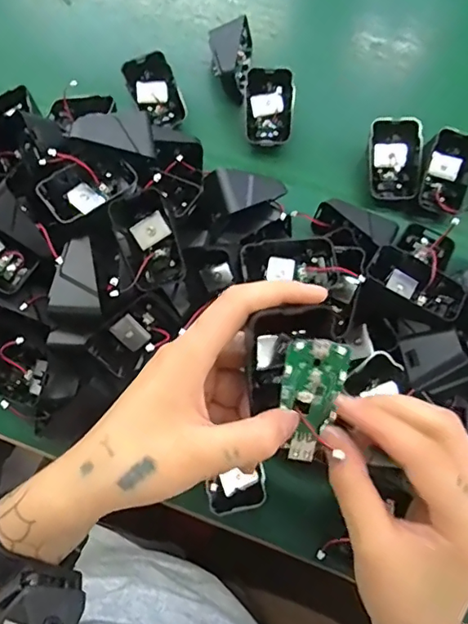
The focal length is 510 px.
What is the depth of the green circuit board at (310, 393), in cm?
26.0
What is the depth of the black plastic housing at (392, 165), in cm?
45.1
